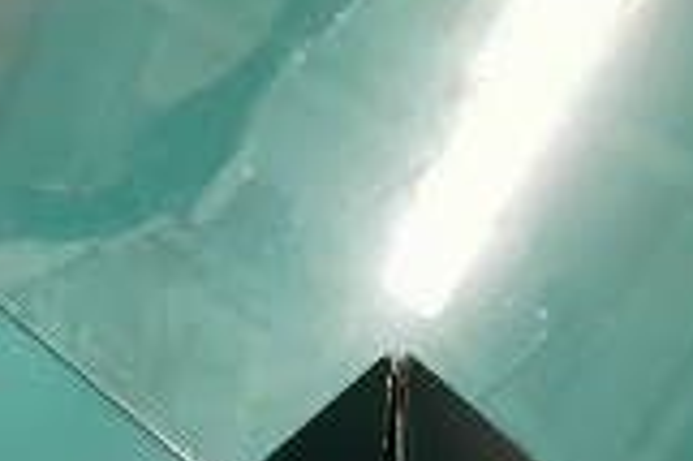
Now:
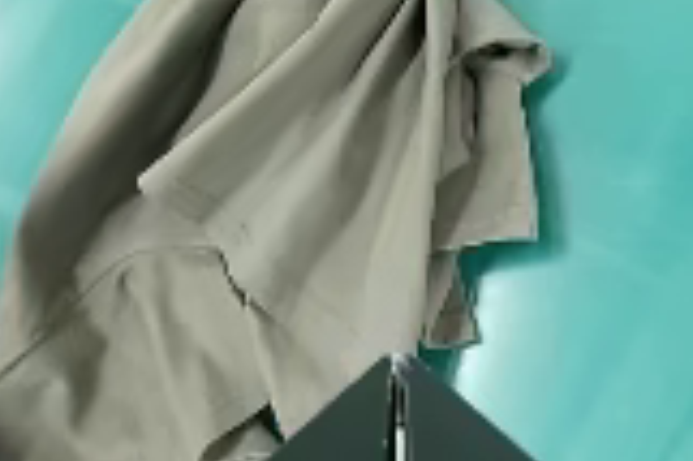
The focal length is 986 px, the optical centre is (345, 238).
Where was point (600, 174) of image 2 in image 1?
out of view
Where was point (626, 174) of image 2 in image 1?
out of view
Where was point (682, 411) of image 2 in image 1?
out of view
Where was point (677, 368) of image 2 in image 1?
out of view
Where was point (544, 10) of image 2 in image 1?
out of view
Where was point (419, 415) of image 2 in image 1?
on the gripper
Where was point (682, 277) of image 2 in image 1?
out of view
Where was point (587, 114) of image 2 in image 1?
out of view
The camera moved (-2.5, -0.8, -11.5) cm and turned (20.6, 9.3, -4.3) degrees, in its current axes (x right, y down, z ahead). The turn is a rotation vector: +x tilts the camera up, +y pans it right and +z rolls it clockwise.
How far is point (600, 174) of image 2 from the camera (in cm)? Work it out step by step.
Same point in image 1: out of view, so can't triangulate
Depth by eye ≈ 54.7 cm
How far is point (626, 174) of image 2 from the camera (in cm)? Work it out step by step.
Same point in image 1: out of view, so can't triangulate
Depth by eye ≈ 54.2 cm
